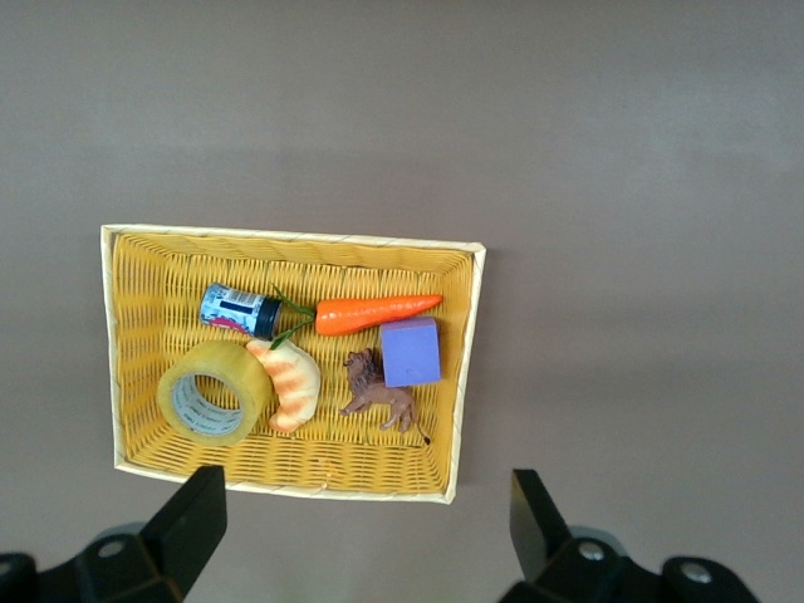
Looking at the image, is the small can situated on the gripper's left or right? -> left
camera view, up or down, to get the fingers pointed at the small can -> up
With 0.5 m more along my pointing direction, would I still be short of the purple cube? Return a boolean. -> False
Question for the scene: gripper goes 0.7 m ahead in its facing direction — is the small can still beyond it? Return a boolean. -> False
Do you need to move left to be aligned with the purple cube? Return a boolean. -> False
